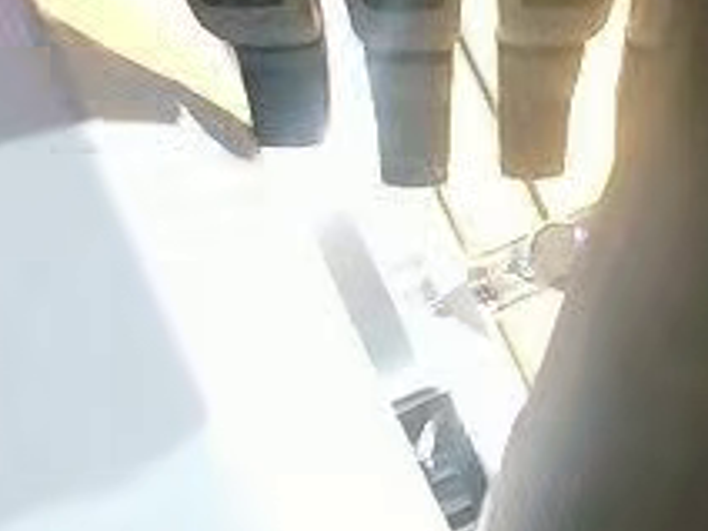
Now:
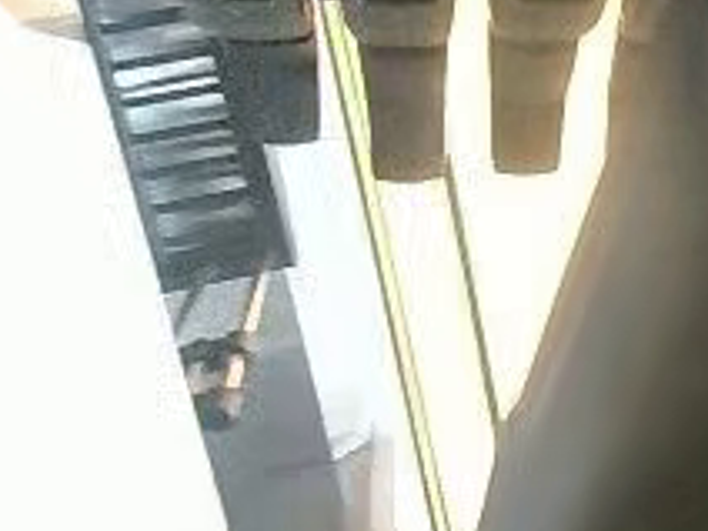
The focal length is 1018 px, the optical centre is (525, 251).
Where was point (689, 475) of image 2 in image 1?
on the gripper
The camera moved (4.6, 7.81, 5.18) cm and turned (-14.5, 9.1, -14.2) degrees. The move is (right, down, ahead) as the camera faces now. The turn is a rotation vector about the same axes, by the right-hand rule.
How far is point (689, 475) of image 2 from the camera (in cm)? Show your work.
In image 1: it moves with the camera, so can't triangulate
Estimated depth ≈ 6.2 cm
